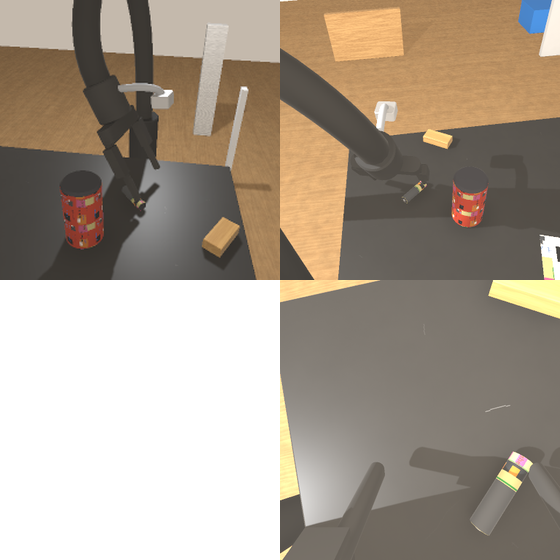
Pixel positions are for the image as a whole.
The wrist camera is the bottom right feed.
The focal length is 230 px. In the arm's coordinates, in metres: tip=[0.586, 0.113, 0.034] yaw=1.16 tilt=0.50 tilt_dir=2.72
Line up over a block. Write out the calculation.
Block: pixel (536, 288)
Going straight down, the gripper lands at: (454, 467)
Gap right in the image ≈ 0.070 m
Gap up in the image ≈ 0.154 m
Image right, in the arm's axes = (cos(yaw), sin(yaw)) = (cos(1.16), sin(1.16)) = (0.399, 0.917)
Image up, in the arm's axes = (-sin(yaw), cos(yaw)) = (-0.917, 0.399)
Move = gap right * image right + gap up * image up = 0.070 * (0.399, 0.917) + 0.154 * (-0.917, 0.399) = (-0.113, 0.126) m
New position = tip + move = (0.586, 0.113) + (-0.113, 0.126) = (0.473, 0.239) m
Length of the move = sqrt((-0.113)^2 + 0.126^2) = 0.169 m
Lined up before the move (within 0.02 m)? 0.169 >= 0.02, so no
